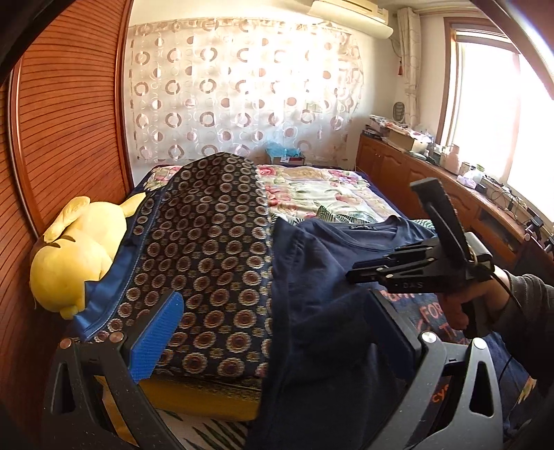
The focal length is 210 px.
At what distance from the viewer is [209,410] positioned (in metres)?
0.110

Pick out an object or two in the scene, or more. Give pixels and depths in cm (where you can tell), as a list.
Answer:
- yellow plush toy (72, 262)
- navy T-shirt (321, 311): 19.8 cm
- cluttered wooden cabinet (413, 172): 136.3 cm

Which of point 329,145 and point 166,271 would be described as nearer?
point 166,271

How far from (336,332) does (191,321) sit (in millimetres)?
129

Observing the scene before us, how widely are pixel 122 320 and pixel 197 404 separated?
0.097 m

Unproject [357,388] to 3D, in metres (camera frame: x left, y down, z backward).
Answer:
(-0.079, 0.143, -0.148)

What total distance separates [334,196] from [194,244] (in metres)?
0.977

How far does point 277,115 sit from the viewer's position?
170.1 centimetres

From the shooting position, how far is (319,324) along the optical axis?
0.621 feet

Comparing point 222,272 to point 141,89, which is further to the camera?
point 141,89

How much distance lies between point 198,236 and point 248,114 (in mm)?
1769

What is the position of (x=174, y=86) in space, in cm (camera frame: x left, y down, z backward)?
(82.0, -123.5, -134.1)

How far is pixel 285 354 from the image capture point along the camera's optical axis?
167 millimetres

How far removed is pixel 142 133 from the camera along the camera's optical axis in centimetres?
150.4

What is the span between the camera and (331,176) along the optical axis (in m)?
1.319

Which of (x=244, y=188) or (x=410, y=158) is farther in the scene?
(x=410, y=158)

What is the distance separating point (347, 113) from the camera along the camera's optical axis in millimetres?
1753

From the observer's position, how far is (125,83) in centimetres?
118.2
